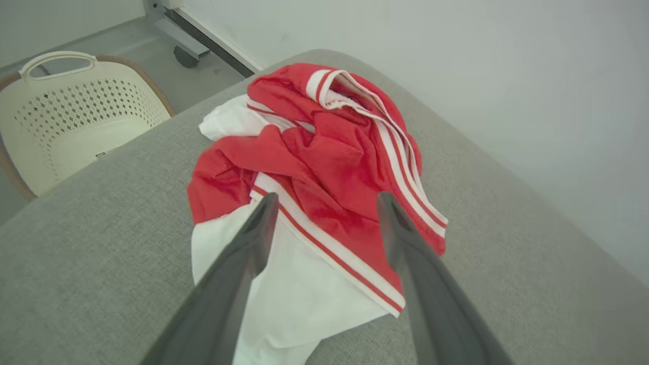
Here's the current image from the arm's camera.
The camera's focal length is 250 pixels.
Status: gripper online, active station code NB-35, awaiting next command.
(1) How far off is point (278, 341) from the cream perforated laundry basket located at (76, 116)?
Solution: It's about 26.5 inches.
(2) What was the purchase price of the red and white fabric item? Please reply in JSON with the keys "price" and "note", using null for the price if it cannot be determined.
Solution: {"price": null, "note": "The price cannot be determined from the photo."}
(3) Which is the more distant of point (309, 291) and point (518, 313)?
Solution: Point (518, 313) is the farther one.
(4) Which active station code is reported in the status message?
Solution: The reported active station code is NB-35.
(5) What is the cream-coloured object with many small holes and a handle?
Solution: A plastic basket
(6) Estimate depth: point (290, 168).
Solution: I'd say 6.5 inches.
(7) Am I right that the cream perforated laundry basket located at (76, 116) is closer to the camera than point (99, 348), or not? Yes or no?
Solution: No
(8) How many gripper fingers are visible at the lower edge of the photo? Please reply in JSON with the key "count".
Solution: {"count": 2}
